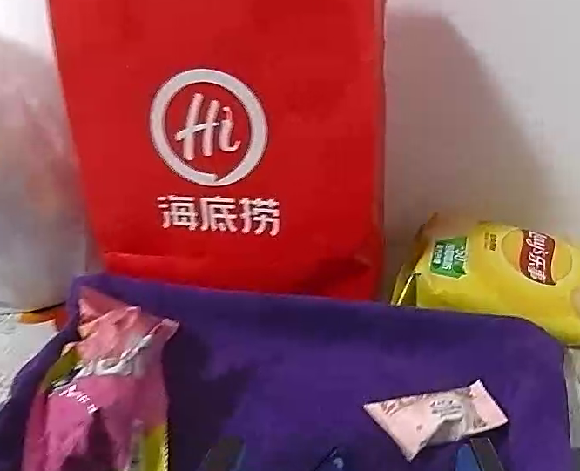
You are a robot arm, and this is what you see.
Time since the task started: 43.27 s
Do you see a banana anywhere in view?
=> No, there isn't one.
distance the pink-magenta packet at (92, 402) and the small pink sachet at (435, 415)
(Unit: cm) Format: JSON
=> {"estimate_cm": 19.2}
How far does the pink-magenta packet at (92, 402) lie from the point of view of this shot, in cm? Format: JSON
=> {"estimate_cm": 26.2}
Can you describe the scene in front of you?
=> I see a purple cloth with a bright pink package on the left and a small pale pink packet on the right. Behind it stand a large red bag with a white round logo and a yellow Lay's packet. A pale wall is in the background.
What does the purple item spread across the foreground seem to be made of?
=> It seems to be made of soft fabric.
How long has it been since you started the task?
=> It has been 43.27 s since I started the task.
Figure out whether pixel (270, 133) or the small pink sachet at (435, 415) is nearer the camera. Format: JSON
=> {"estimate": "small pink sachet at (435, 415)"}
